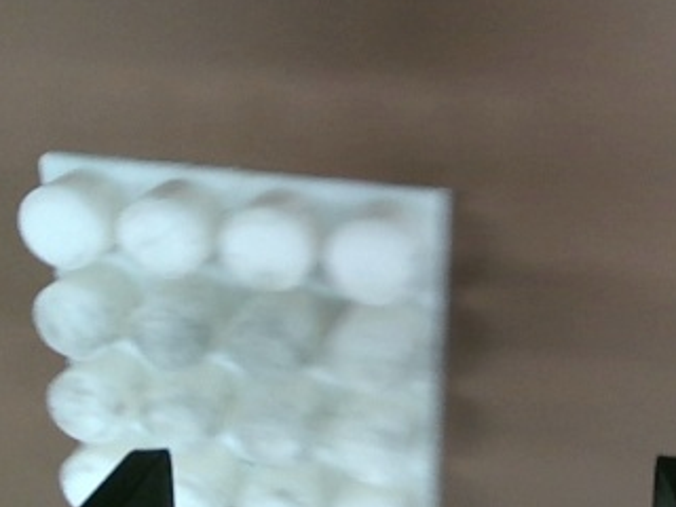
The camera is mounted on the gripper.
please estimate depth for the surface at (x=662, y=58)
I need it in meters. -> about 0.202 m
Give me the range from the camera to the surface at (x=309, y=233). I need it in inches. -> about 9.4 in
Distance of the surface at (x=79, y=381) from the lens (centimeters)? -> about 27.3 cm
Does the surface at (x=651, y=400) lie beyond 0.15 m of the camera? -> yep
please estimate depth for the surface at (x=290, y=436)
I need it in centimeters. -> about 25.7 cm
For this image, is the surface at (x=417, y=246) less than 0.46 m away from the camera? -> yep
